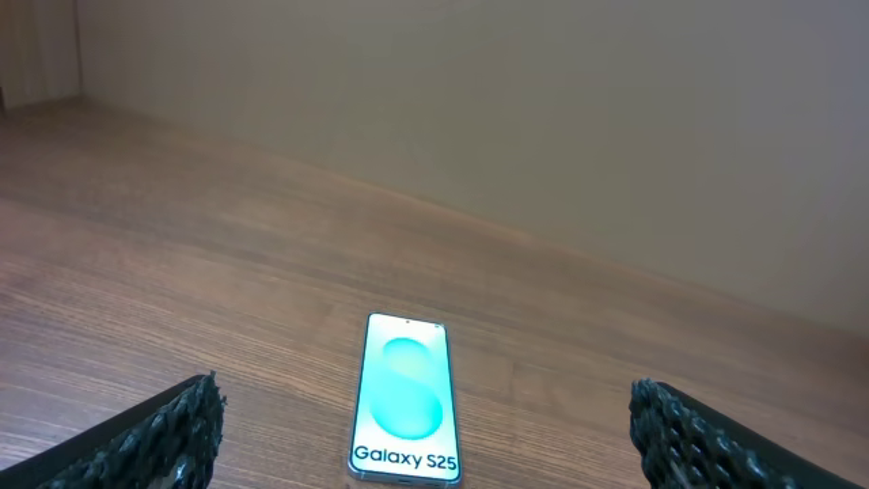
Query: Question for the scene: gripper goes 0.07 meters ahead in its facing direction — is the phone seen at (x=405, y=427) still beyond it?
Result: yes
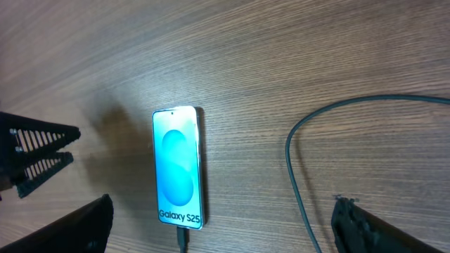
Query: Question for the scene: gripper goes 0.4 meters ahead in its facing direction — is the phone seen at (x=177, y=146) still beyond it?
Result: no
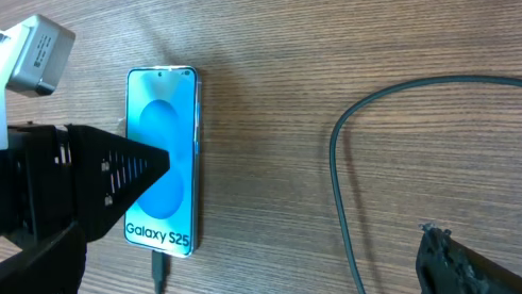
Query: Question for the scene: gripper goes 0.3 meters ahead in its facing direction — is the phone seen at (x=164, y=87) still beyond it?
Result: no
